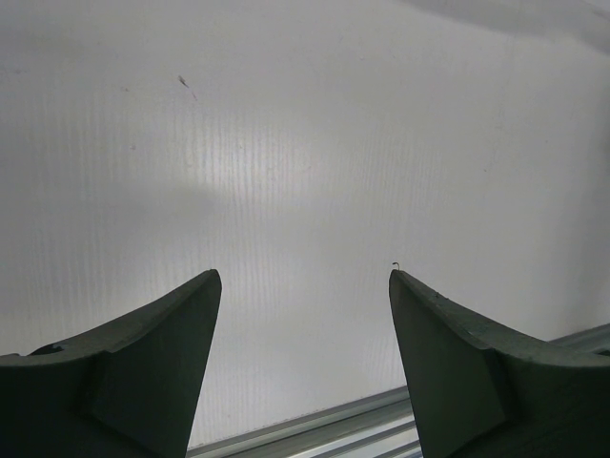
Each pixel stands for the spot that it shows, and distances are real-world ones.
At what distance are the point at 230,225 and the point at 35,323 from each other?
0.131m

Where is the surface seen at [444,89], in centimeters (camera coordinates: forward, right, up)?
(31.9, 11.8, 12.5)

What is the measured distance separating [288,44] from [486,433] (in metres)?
0.249

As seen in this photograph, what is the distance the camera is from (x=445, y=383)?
0.091m

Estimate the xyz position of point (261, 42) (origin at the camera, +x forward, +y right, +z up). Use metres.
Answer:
(0.242, -0.030, 0.125)

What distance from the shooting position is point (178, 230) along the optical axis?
0.810 feet

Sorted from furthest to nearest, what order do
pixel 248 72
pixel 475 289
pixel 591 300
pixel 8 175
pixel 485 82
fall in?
pixel 591 300 → pixel 475 289 → pixel 485 82 → pixel 248 72 → pixel 8 175

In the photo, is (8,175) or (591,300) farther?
(591,300)

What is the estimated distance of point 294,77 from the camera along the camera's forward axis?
10.16 inches

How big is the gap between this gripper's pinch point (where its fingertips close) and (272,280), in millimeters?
141

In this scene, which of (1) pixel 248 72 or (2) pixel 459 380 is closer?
(2) pixel 459 380

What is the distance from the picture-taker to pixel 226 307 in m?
0.276

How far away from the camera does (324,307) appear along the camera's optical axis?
0.316m

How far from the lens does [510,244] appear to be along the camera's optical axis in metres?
0.413

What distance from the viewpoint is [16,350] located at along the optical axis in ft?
0.725

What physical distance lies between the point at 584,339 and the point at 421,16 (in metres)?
0.534

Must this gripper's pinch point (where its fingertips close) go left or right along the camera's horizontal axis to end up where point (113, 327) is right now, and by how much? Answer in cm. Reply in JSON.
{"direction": "left", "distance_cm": 4.4}

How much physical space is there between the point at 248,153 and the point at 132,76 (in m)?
0.081

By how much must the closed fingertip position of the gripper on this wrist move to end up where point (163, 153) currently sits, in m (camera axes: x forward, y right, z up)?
(0.082, -0.088, 0.068)

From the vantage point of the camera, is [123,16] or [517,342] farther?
[123,16]

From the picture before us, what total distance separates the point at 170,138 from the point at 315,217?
118 millimetres

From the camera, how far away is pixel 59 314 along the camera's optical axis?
8.91 inches

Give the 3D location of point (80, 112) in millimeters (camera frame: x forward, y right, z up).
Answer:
(207, -127, 69)

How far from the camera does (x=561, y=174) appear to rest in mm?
426

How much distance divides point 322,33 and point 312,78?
0.102 feet

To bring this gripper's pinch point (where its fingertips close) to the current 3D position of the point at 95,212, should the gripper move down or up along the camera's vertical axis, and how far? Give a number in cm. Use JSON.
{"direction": "up", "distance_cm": 3.1}

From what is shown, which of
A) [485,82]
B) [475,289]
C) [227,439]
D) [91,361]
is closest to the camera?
[91,361]
